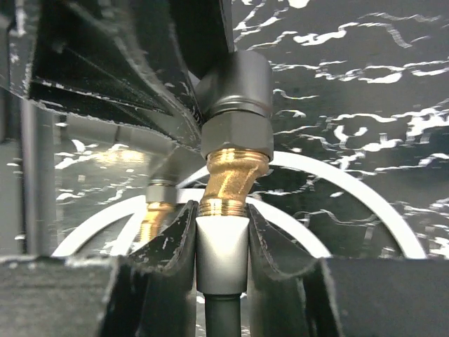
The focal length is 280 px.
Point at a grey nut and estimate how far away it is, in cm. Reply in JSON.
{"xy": [240, 130], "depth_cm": 10.2}
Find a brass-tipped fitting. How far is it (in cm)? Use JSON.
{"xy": [234, 168], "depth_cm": 10.4}
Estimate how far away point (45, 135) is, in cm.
30.2
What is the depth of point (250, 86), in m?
0.11
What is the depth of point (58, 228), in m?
0.29
